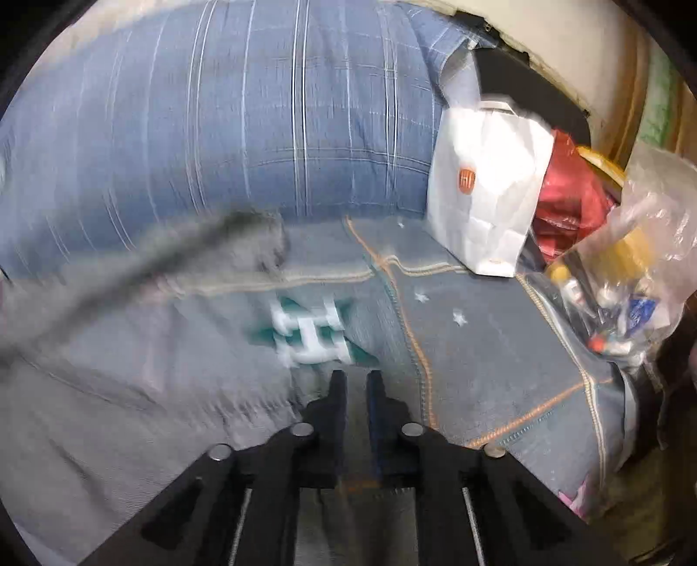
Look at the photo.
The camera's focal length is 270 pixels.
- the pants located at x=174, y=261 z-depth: 23 cm.
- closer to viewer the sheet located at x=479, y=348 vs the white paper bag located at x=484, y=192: The sheet.
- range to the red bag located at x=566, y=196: 28 cm.
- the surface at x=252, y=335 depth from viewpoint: 20 cm.
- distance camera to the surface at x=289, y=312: 23 cm.
